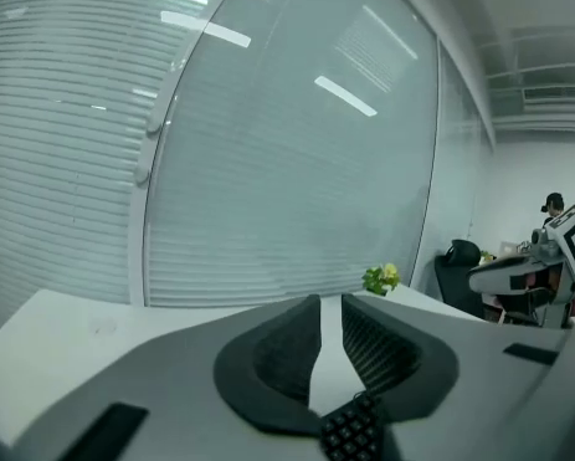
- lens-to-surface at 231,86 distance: 14 inches
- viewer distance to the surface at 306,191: 20 inches
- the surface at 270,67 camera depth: 15 inches
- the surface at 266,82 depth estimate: 15 inches
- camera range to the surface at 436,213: 33 inches
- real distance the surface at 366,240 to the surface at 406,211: 11 inches
